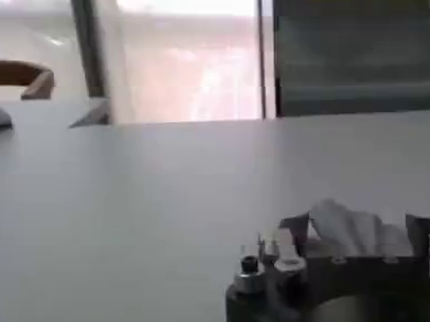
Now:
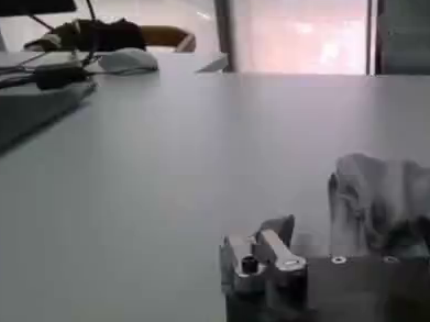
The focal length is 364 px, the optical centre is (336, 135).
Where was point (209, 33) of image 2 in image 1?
[71, 67]
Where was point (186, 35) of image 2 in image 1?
[40, 72]
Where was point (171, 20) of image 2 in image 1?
[16, 52]
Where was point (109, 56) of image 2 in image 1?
out of view
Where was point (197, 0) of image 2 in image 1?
[51, 27]
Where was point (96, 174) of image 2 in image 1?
out of view
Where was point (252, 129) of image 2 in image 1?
[164, 202]
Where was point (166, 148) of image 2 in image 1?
[49, 248]
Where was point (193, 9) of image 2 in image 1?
[45, 37]
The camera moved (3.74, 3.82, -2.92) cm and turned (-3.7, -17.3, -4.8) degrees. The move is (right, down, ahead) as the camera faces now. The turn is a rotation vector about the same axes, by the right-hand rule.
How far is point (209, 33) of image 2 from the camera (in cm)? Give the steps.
Match in image 1: (71, 67)
Lens distortion: small
Corrected for the turn = (71, 67) rotated by (3.7, 17.3, 4.8) degrees = (216, 39)
Disparity in x = 216 - 209 = 7 px, too small to triangulate
Estimated depth ≈ 178.4 cm
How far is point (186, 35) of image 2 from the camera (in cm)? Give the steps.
Match in image 1: (40, 72)
Lens distortion: small
Corrected for the turn = (40, 72) rotated by (3.7, 17.3, 4.8) degrees = (193, 43)
Disparity in y = 43 - 35 = 8 px, too small to triangulate
Estimated depth ≈ 157.0 cm
